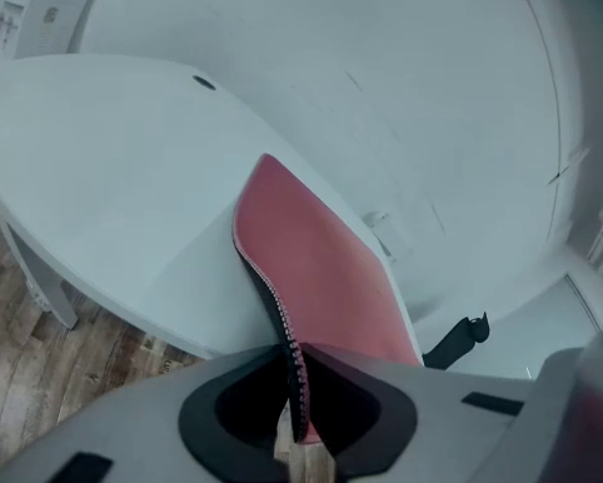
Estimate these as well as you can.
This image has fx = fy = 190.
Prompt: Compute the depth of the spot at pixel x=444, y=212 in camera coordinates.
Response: 0.913m

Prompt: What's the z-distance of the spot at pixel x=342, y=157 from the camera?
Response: 0.727m

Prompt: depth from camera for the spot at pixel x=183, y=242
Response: 0.119m

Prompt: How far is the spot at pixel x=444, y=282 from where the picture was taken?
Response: 1.365m

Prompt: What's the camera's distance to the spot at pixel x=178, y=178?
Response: 0.148m

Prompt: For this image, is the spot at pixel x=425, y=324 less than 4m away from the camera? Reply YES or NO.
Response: YES

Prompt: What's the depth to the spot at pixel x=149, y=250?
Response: 0.096m

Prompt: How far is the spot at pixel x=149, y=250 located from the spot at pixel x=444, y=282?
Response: 1.845m

